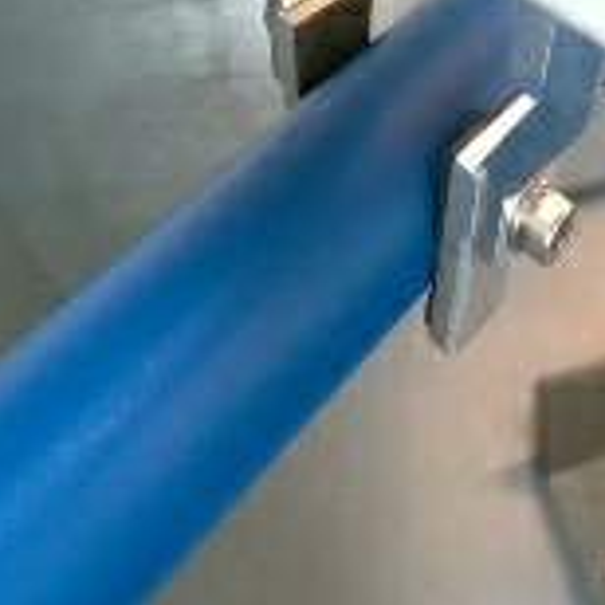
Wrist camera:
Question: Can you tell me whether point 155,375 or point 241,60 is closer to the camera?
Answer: point 155,375

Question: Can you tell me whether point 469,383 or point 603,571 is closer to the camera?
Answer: point 603,571

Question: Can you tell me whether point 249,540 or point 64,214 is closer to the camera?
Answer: point 249,540

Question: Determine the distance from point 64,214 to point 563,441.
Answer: 299 mm

